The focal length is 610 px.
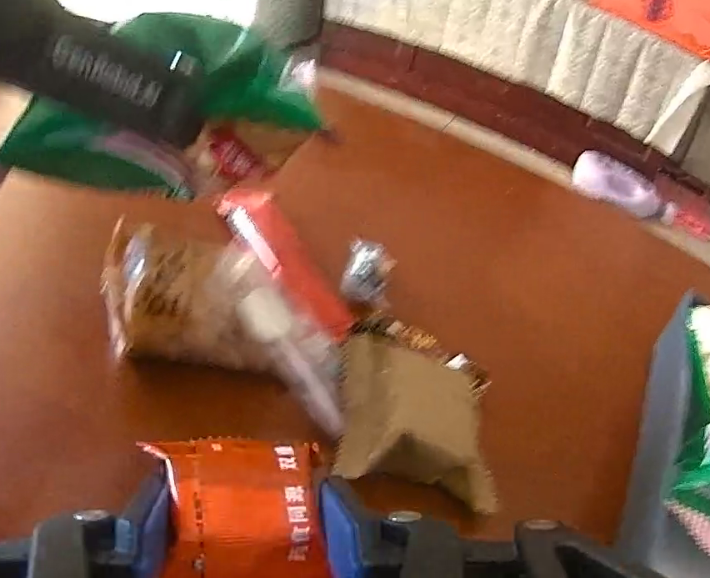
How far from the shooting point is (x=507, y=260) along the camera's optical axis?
0.373 m

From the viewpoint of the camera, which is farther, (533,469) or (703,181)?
(703,181)

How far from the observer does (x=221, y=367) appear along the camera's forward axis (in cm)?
24.7

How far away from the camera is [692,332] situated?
0.269 meters

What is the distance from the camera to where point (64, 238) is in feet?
0.952

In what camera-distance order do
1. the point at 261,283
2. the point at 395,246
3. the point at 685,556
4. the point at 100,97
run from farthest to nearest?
the point at 395,246
the point at 261,283
the point at 685,556
the point at 100,97

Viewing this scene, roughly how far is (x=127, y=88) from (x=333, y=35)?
6.649 ft

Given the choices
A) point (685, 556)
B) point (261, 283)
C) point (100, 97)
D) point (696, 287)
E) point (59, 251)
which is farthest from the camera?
point (696, 287)

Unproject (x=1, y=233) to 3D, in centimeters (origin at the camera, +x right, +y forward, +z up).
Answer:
(-18.3, 28.2, 3.2)

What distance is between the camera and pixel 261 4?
1.811 m

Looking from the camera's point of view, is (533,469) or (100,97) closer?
(100,97)

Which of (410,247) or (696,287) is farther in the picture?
(696,287)

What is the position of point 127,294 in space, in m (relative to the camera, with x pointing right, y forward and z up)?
(-0.085, 0.220, -0.002)

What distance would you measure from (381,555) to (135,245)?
0.177 m

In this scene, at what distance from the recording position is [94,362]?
232mm

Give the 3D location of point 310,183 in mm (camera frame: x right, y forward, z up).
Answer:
(-28, 390, 68)

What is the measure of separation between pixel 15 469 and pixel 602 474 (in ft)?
0.795

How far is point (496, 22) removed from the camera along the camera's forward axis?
171.4 centimetres

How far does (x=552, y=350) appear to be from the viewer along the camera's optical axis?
0.314m

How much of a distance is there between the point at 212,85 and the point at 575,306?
25.2 cm

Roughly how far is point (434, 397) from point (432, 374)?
11mm

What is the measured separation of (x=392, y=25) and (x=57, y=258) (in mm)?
1822

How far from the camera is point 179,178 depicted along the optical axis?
8.14 inches
